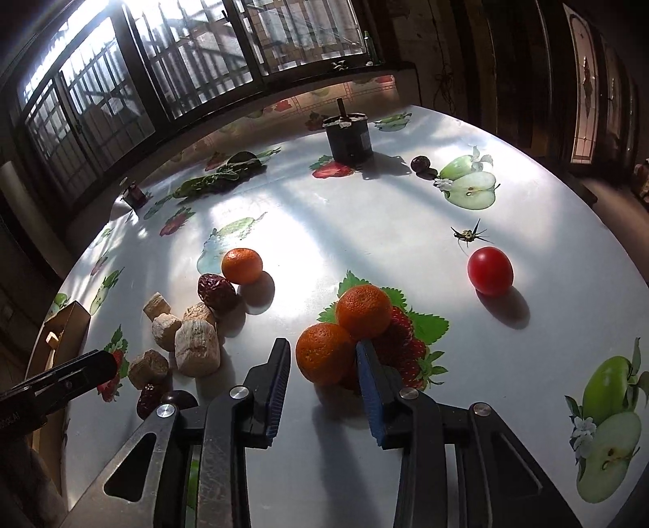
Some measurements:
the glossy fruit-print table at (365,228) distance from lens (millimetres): 208
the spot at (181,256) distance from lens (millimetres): 267
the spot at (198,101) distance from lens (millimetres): 986
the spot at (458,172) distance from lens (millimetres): 221
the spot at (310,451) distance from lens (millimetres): 107
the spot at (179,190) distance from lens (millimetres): 394
